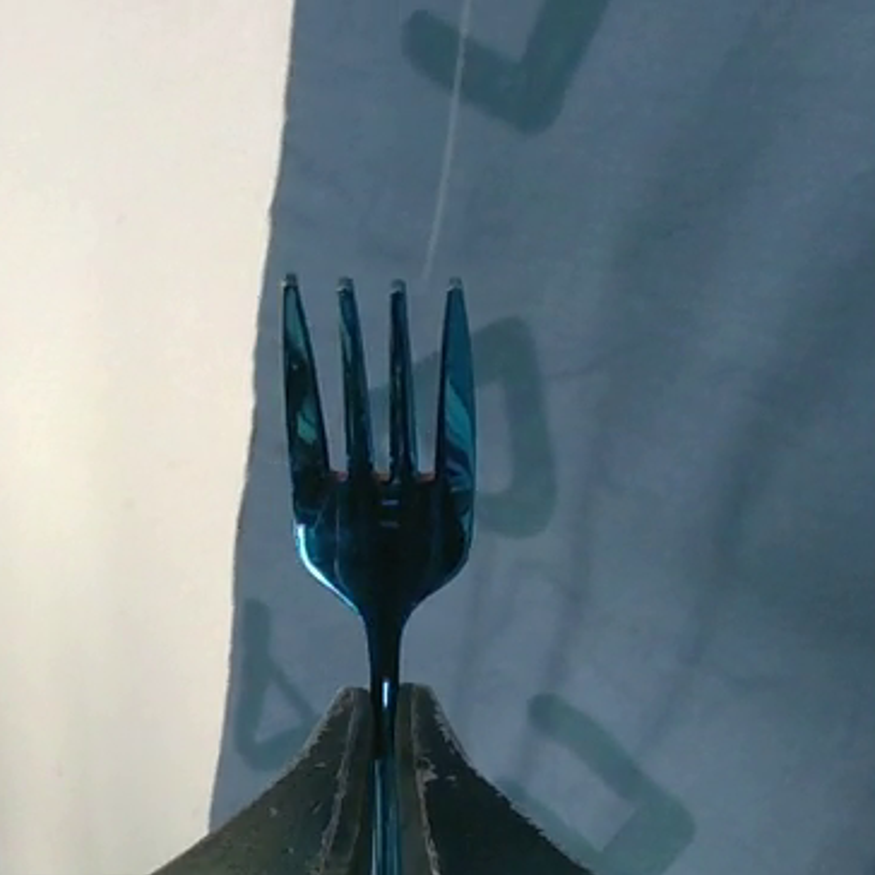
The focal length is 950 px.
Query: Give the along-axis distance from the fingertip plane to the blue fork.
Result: roughly 0.5 inches
